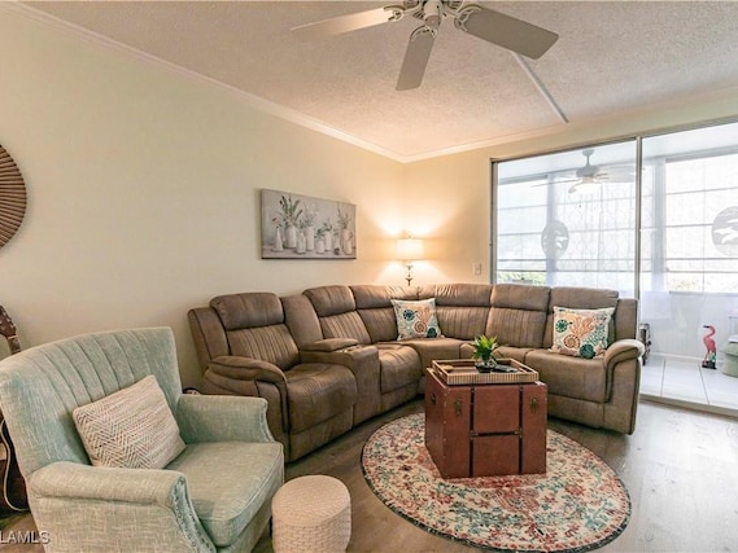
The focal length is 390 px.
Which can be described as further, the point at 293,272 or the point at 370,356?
the point at 293,272

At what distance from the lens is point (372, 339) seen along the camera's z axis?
3.89 meters

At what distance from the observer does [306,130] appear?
373 centimetres

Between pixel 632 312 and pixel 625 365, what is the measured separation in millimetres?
703

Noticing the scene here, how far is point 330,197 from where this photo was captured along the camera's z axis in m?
4.02

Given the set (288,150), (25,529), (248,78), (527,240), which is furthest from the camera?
(527,240)

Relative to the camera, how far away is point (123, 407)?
60.0 inches

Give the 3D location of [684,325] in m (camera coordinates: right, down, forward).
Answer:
(2.86, 0.45, 3.47)

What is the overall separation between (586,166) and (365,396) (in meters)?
3.17

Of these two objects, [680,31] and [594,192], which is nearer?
[680,31]

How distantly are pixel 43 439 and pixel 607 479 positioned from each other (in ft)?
8.69

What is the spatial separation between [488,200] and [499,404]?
2.82 metres

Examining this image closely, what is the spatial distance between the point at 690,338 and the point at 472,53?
315 cm

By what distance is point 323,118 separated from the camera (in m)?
3.68

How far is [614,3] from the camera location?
2002 mm

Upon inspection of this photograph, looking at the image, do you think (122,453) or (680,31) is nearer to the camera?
(122,453)

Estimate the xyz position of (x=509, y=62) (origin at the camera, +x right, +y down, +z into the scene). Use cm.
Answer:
(96, -146, 263)

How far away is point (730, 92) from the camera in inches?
121

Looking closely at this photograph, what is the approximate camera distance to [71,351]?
159 centimetres

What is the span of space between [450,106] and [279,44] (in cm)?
161

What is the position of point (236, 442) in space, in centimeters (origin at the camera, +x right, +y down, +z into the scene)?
(-60, 76, 178)

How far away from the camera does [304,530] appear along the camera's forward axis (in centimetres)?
142

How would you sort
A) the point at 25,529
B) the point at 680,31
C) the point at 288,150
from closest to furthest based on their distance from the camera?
the point at 25,529 < the point at 680,31 < the point at 288,150
